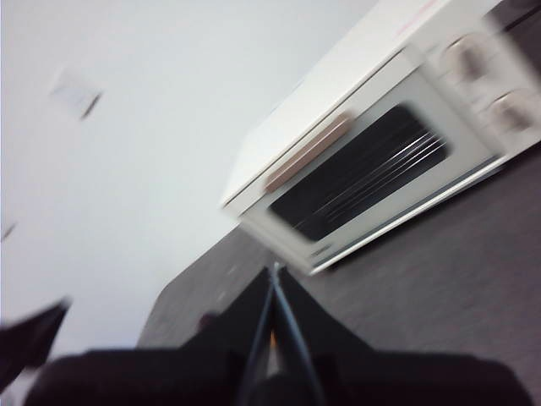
The surface at (x=129, y=200) vs the surface at (x=460, y=294): is the first one farther from the camera?
yes

How far is the oven at (x=372, y=161) from where the picture was taken? No need to be exact.
Approximately 436 millimeters.

Check which of the surface at (x=71, y=274) and the surface at (x=512, y=167) is farther from the camera.
The surface at (x=71, y=274), it's more distant.

Need depth of the surface at (x=458, y=147) from the camera. No need to be exact.
I'd say 410 millimeters.

The surface at (x=328, y=260) or the surface at (x=161, y=193), farther from camera?
The surface at (x=161, y=193) lies farther out.

